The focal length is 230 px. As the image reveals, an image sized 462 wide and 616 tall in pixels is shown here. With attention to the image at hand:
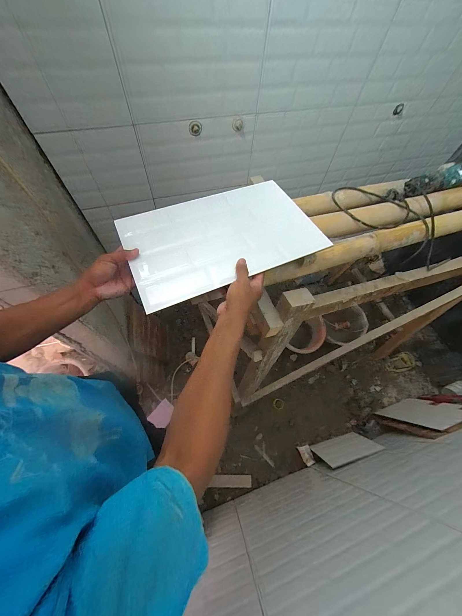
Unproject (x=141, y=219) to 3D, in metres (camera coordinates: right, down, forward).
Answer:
(-0.194, -0.191, 0.494)

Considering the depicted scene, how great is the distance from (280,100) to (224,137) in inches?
8.27

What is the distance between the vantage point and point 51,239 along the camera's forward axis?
584 millimetres

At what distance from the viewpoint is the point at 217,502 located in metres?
1.03

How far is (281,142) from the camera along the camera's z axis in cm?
87.7

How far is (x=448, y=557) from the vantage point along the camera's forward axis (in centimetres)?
38.9

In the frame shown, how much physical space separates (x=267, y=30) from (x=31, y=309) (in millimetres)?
903

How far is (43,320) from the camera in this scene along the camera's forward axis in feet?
1.24

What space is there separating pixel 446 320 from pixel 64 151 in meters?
2.07

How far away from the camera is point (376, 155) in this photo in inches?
41.54

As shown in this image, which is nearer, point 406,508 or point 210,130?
point 406,508

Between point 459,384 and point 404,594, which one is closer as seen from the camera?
point 404,594

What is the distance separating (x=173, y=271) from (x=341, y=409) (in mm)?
1259

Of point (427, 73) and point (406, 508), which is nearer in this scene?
point (406, 508)

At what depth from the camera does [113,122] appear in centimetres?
66.7

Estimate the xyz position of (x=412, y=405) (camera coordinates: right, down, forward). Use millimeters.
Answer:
(950, 508, 1188)

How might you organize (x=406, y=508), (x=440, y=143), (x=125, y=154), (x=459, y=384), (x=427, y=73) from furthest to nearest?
(x=459, y=384) → (x=440, y=143) → (x=427, y=73) → (x=125, y=154) → (x=406, y=508)

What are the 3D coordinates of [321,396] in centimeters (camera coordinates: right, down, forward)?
(50.5, 49.5, 127.7)

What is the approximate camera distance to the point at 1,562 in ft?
0.42

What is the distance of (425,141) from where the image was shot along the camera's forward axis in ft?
3.53

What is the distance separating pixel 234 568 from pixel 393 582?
1.239 feet

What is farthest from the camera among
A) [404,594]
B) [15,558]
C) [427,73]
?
[427,73]

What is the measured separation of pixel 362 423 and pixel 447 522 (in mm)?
797
